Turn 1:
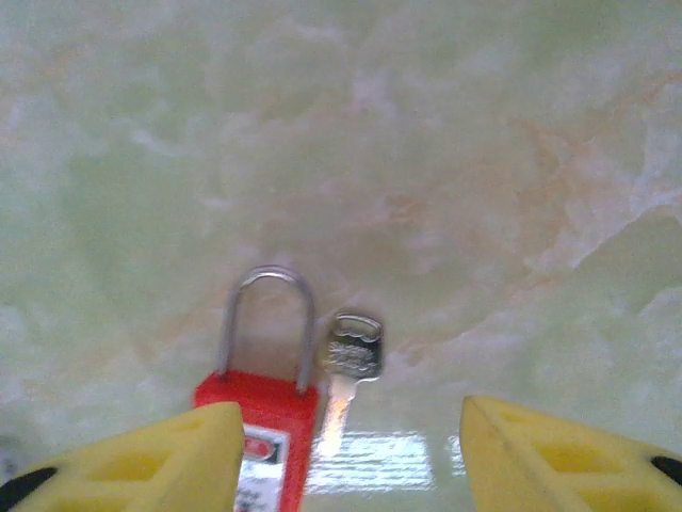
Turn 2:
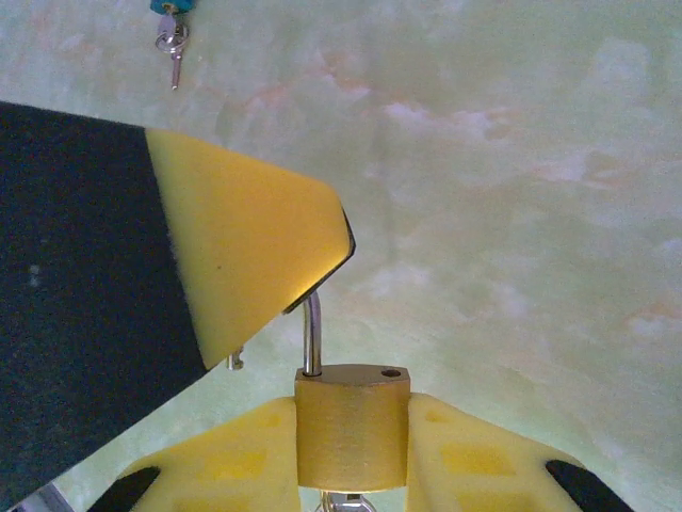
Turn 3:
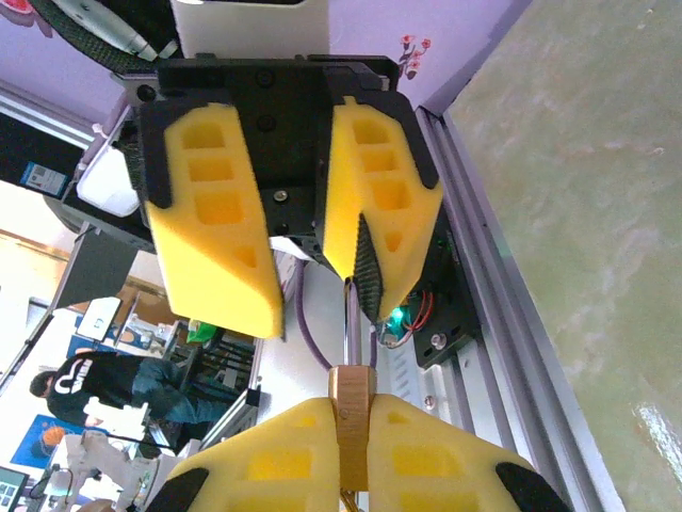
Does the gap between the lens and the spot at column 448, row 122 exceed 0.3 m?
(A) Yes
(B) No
A
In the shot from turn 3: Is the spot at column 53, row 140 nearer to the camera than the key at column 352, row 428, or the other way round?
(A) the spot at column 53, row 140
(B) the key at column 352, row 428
B
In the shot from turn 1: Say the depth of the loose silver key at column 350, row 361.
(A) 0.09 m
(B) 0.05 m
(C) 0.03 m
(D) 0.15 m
D
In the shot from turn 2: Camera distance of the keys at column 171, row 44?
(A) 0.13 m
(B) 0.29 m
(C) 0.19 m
C
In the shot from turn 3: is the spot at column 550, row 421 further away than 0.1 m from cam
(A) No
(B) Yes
B
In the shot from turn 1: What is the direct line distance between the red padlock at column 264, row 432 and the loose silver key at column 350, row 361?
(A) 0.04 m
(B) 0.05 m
A
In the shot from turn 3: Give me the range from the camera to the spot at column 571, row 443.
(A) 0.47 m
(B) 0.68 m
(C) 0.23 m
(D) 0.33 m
C
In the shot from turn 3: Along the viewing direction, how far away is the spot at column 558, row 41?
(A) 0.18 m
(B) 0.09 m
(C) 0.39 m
C
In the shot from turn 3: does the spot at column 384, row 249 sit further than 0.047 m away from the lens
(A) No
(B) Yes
B
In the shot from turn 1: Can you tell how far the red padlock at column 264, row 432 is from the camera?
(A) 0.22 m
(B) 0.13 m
B
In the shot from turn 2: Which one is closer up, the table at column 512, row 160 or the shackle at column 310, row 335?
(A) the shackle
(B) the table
A
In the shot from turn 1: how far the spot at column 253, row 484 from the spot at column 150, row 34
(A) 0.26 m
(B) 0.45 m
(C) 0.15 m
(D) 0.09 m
C
